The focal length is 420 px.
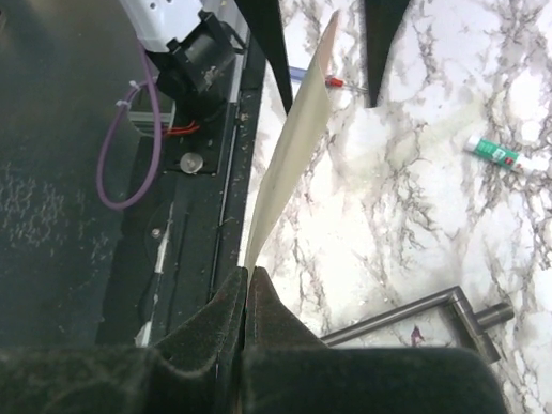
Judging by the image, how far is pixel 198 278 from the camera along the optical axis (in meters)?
0.497

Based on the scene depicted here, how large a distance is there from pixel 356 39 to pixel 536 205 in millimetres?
327

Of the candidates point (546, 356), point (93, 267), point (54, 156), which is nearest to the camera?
point (546, 356)

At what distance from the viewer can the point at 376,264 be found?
1.606ft

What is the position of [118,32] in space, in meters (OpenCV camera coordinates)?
(-0.239, -0.264, 0.635)

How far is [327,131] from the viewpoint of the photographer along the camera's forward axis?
55.7 centimetres

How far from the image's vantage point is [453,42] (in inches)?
23.55

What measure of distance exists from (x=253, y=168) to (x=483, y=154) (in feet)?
0.939

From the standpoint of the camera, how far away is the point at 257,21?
0.173 metres

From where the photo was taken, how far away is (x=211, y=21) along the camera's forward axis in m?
0.443

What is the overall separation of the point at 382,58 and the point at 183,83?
1.026ft

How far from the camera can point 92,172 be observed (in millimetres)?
551

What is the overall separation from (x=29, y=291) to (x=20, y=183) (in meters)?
0.151

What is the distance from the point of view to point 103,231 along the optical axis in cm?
52.0

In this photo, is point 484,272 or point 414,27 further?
point 414,27

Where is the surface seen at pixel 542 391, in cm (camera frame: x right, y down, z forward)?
(27.9, 19.2, 43.1)

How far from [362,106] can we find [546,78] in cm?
25.0

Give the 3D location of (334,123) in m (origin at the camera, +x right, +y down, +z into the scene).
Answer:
(0.077, -0.110, 0.561)

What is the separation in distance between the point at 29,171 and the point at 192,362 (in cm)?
58.8

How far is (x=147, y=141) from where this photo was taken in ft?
1.850

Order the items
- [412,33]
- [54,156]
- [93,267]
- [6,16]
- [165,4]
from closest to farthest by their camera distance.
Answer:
[165,4]
[93,267]
[54,156]
[412,33]
[6,16]

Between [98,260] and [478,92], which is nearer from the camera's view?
[98,260]

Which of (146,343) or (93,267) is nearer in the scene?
(146,343)
